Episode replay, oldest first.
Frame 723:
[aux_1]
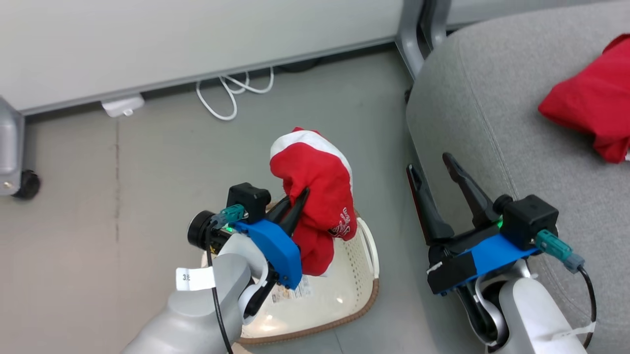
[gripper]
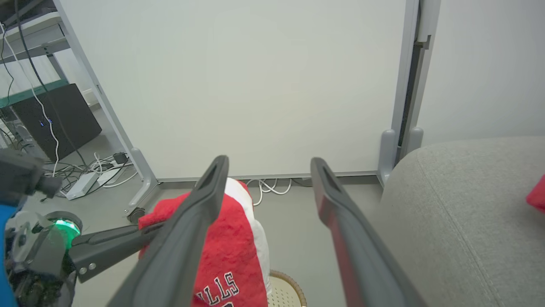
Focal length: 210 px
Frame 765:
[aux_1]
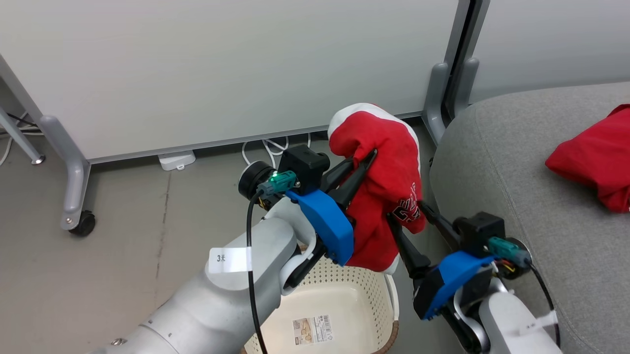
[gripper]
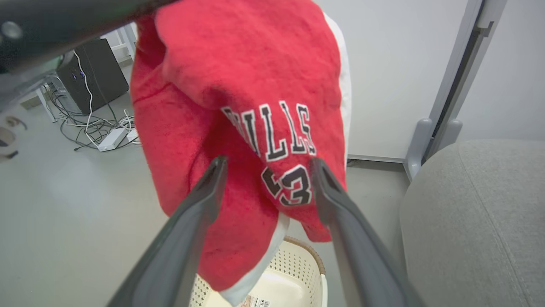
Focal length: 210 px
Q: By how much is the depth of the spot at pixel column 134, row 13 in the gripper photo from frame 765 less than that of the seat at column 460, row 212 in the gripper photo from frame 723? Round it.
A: 18 cm
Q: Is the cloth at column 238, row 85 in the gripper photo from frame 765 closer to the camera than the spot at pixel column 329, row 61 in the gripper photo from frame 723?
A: yes
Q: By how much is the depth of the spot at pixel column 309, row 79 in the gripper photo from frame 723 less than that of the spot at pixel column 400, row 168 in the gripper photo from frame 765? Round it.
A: 19 cm
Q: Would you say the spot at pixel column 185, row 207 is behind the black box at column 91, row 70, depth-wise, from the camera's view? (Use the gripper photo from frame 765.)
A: no
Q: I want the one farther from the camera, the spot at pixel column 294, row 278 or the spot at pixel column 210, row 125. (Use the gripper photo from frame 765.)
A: the spot at pixel column 294, row 278
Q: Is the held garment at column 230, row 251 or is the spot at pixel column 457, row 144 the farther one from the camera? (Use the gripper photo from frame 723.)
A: the spot at pixel column 457, row 144
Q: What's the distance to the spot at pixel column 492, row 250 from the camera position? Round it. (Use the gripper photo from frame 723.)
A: 21 cm
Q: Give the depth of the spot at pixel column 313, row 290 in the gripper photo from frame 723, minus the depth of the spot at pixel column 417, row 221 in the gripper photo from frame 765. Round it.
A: 12 cm
